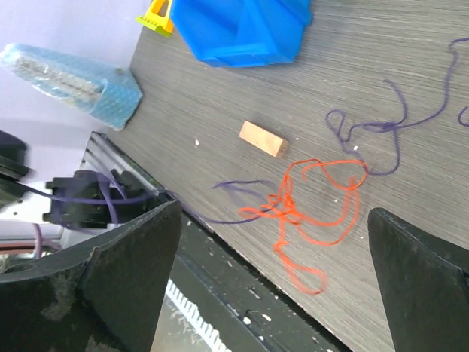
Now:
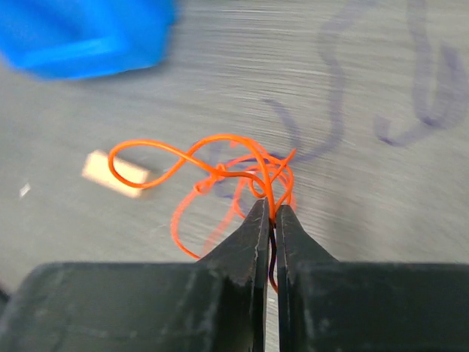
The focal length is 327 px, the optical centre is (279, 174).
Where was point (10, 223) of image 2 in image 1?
[189, 164]
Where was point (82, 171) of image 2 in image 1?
[237, 133]
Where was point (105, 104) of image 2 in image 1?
[254, 85]
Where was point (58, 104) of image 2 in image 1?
[221, 82]
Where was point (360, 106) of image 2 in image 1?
[449, 105]
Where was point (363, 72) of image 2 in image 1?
[457, 77]
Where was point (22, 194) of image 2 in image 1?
[196, 145]
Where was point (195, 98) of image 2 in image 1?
[321, 87]
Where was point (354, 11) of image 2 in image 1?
[458, 23]
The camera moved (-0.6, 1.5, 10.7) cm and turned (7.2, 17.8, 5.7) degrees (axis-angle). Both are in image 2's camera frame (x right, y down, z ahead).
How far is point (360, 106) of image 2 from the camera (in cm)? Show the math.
Match in image 1: (449, 105)
Lens distortion: small
With the camera's turn undone = (449, 105) rotated by (-7.2, -17.8, -5.7) degrees = (328, 142)
Shift in y = 142 - 106 = 36 px
Pixels from centre = 142 - 174 = -32 px
Depth = (focal length * move down - pixels from centre * move ahead) / shift = (327 * 1.5 - (-32) * 10.7) / 36 = (490.5 - (-342.4)) / 36 = 832.9 / 36 = 23.1 cm
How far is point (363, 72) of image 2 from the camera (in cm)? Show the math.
Match in image 1: (457, 77)
Lens distortion: small
With the camera's turn undone = (457, 77) rotated by (-7.2, -17.8, -5.7) degrees = (331, 118)
Shift in y = 118 - 72 = 46 px
Pixels from centre = 118 - 174 = -56 px
Depth = (focal length * move down - pixels from centre * move ahead) / shift = (327 * 1.5 - (-56) * 10.7) / 46 = (490.5 - (-599.2)) / 46 = 1089.7 / 46 = 23.7 cm
